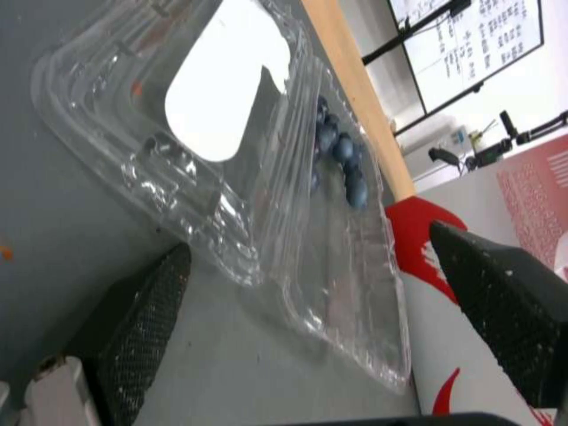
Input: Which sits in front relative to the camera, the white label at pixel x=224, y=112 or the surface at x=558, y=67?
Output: The closer one is the white label at pixel x=224, y=112.
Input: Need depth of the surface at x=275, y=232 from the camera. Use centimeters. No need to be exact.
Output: That's 18 centimeters.
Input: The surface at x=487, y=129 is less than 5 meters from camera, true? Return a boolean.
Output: true
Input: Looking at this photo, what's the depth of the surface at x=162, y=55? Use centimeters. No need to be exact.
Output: About 14 centimeters.
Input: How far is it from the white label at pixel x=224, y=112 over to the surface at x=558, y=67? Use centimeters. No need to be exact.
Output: Approximately 339 centimeters.
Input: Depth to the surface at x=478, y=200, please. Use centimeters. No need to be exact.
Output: Around 33 centimeters.
